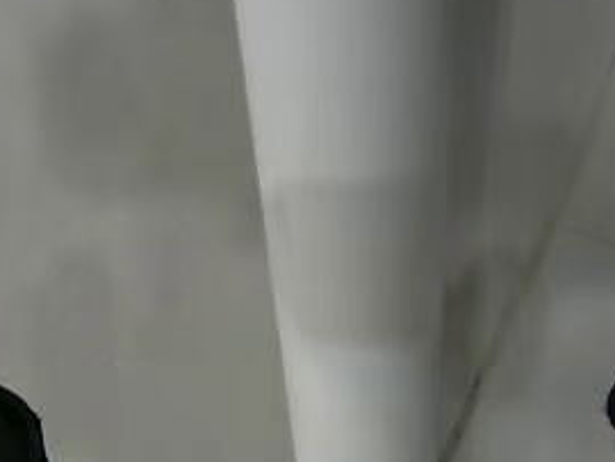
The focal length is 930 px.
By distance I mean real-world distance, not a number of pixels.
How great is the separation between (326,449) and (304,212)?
0.04 metres

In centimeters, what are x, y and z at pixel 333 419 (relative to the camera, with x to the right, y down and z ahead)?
(0.4, 2.8, 13.6)

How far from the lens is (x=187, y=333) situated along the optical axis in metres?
0.15

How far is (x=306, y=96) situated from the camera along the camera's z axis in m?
0.11

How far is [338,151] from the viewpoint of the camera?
111mm

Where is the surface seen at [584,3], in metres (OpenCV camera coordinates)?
(0.036, -0.030, 0.128)

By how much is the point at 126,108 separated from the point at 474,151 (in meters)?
0.05

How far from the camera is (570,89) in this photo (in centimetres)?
13.4

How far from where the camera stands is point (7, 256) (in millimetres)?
152

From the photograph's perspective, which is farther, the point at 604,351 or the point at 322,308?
the point at 604,351

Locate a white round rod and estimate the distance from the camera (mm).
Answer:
[342,194], 114 mm

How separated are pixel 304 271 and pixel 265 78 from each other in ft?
0.09

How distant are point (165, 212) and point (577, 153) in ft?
0.20

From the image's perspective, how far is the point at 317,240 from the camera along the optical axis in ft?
0.39

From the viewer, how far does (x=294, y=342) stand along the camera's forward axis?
13.1 centimetres

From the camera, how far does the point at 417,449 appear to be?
0.14 metres
